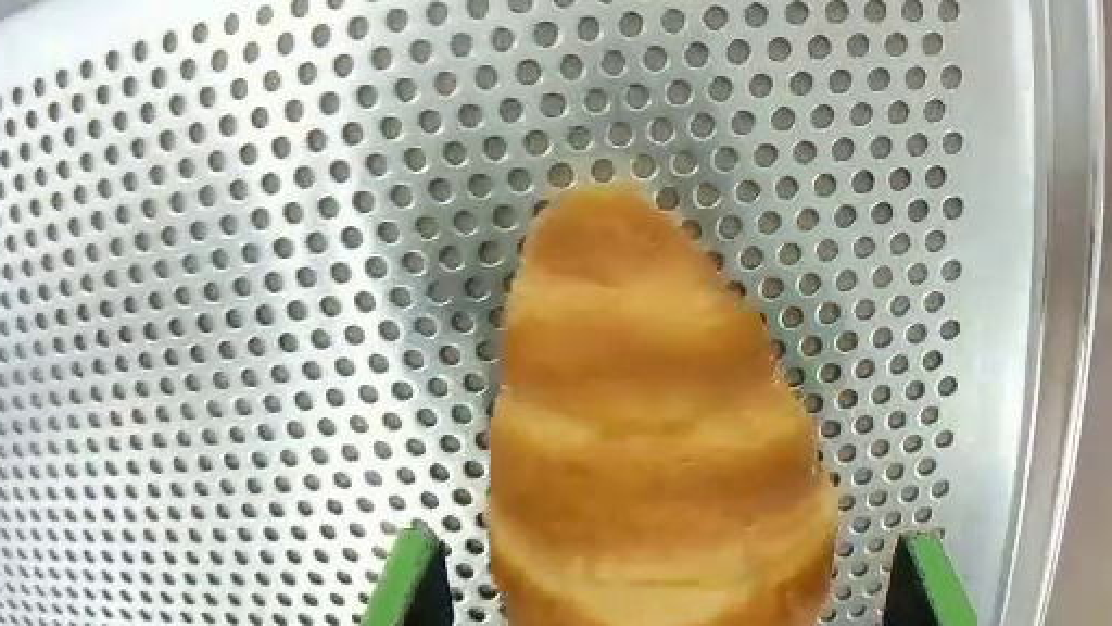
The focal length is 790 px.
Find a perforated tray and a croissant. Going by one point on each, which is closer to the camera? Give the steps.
Perforated tray: at (190, 229), depth ≈ 14.8 cm
Croissant: at (654, 485), depth ≈ 12.6 cm
Compare the depths: 12.6 < 14.8
Closer: croissant
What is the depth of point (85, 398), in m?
0.159
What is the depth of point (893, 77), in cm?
14.7
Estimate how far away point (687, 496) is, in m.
0.127
